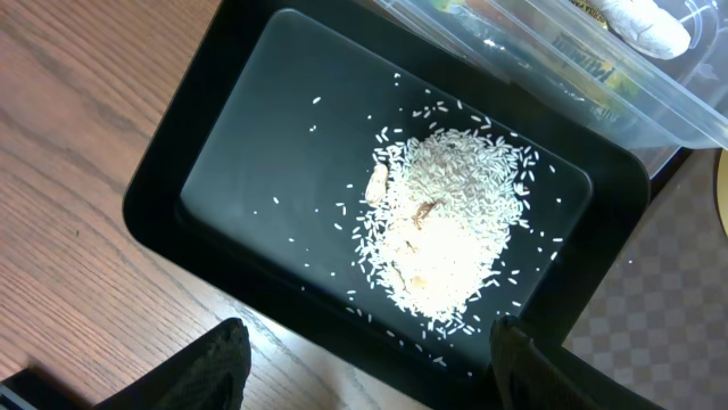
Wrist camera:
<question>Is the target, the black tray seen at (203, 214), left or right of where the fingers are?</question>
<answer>left</answer>
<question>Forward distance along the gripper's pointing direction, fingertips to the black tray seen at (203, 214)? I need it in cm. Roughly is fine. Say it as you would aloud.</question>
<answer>sixteen centimetres</answer>
